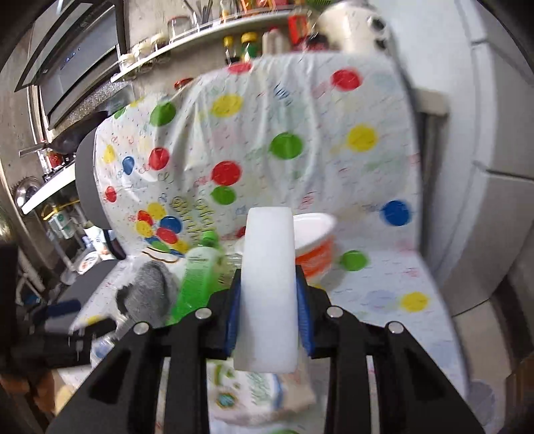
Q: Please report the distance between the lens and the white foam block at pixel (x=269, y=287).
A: 10.2 cm.
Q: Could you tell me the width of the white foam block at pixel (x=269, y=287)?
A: 2.8 cm.
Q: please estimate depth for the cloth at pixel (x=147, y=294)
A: 23.5 cm.
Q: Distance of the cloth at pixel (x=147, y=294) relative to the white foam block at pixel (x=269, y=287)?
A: 21.9 cm.
